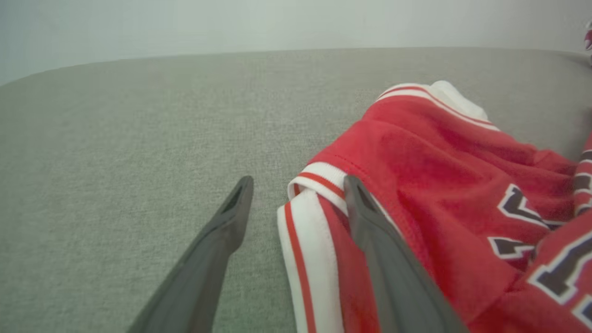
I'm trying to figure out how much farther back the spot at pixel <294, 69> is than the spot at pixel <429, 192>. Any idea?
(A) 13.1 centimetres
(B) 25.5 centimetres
A

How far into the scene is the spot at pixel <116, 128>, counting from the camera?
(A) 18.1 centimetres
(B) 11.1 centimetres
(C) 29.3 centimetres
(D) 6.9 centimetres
A

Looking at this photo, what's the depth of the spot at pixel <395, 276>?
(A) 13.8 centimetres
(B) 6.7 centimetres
B

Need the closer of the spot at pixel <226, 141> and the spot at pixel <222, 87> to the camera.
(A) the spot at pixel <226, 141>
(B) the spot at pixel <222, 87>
A

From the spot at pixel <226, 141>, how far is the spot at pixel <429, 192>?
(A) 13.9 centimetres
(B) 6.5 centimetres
A

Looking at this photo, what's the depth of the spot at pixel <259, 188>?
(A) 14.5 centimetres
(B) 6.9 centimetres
A

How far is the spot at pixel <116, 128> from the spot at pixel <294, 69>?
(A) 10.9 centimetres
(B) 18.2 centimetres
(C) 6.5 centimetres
B

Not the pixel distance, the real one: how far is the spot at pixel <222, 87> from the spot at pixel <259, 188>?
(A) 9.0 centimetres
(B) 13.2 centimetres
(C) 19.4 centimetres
B

